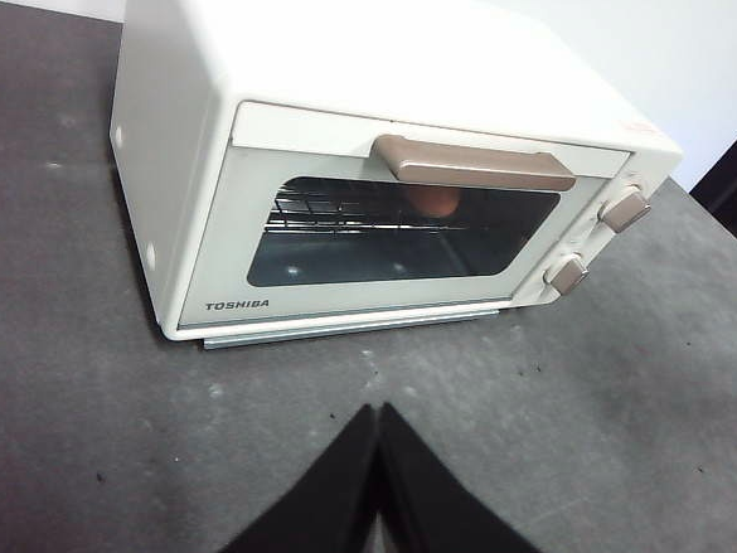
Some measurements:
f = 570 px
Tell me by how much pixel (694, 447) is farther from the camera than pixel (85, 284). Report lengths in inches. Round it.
5 inches
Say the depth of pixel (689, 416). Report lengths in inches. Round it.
22 inches
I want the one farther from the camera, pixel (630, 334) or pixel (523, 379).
pixel (630, 334)
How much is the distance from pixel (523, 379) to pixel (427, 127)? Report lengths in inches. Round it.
11 inches
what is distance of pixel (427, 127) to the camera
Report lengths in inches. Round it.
12 inches
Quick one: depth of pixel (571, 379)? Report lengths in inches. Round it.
21 inches
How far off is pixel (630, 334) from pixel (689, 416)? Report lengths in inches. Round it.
4 inches
